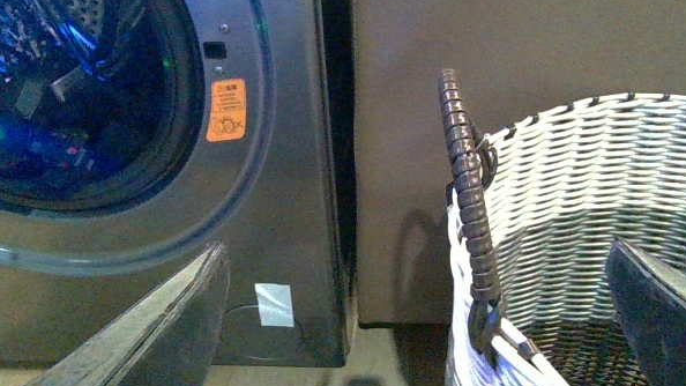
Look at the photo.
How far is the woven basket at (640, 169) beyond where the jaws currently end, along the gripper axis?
0.293 m
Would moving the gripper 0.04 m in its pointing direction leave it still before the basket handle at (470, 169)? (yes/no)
Yes
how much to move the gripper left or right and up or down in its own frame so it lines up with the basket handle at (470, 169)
Right 0.035 m, down 0.038 m
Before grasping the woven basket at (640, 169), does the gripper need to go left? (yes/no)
No
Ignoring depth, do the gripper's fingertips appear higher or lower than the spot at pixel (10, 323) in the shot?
Higher
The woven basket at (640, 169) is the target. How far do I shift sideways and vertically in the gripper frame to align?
Right 0.249 m, down 0.166 m
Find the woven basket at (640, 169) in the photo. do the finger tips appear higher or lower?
Lower
